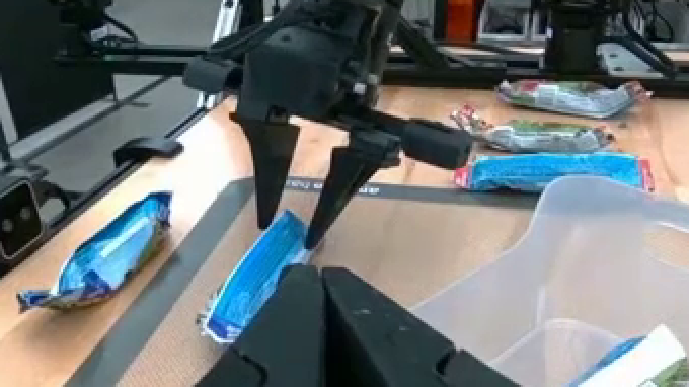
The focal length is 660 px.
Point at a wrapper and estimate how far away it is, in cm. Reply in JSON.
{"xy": [112, 256], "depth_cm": 40.3}
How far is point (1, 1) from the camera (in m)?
2.853
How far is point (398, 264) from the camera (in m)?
0.413
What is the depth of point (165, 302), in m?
0.391
